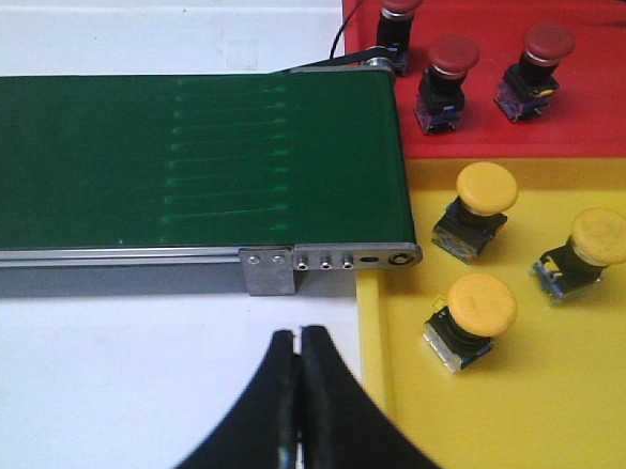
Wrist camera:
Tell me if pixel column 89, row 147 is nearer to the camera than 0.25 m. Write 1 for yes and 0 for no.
0
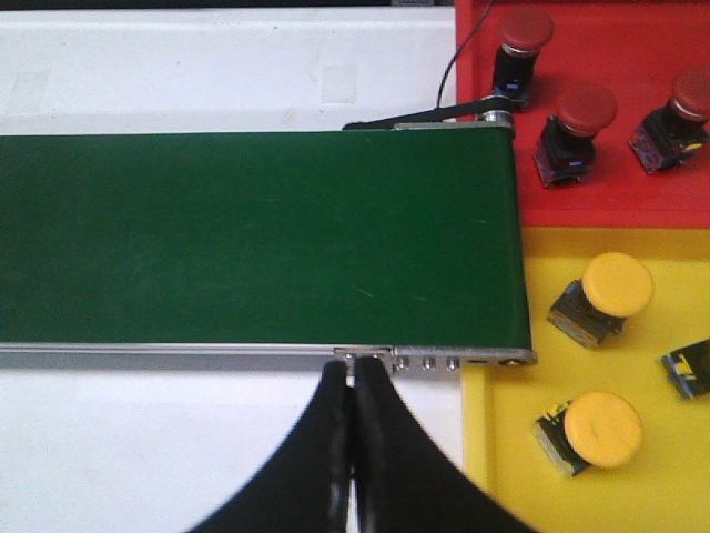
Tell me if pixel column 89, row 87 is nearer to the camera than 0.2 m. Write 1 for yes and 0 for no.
0
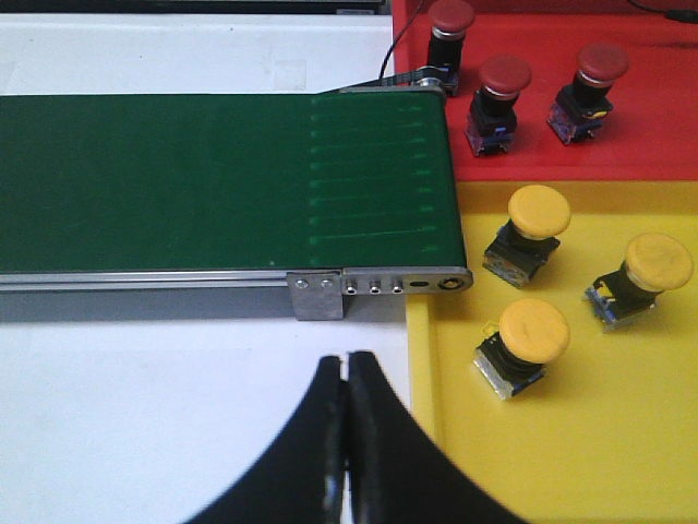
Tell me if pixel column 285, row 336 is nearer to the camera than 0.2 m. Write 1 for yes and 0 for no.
0
